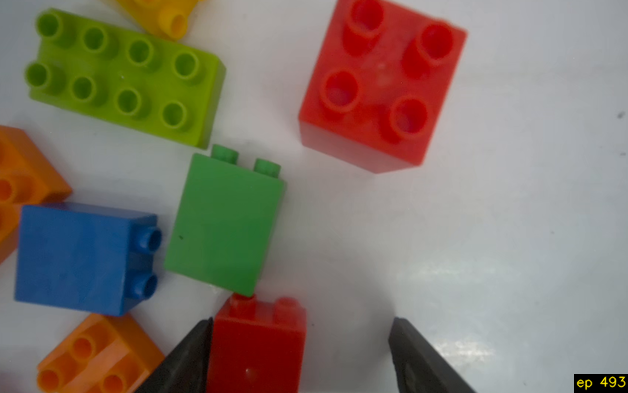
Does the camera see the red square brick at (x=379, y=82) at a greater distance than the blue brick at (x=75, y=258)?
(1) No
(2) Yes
(1) No
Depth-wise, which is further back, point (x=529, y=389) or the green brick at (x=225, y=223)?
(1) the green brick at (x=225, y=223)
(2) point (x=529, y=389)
(2) point (x=529, y=389)
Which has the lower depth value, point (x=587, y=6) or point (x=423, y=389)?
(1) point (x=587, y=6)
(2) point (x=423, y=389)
(2) point (x=423, y=389)
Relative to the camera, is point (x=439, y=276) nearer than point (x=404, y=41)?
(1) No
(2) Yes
(1) No
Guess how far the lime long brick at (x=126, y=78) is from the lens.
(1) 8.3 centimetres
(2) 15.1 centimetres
(1) 8.3 centimetres
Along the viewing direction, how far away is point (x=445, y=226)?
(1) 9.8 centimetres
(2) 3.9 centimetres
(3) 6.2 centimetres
(1) 9.8 centimetres
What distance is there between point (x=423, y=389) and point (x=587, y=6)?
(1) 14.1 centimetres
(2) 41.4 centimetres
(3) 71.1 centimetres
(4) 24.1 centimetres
(1) 14.1 centimetres
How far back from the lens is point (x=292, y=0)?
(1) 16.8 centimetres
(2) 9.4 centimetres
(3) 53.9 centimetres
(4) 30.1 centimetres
(2) 9.4 centimetres
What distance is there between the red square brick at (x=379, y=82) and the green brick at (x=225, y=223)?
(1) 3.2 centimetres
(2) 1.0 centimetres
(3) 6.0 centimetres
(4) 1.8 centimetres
(3) 6.0 centimetres
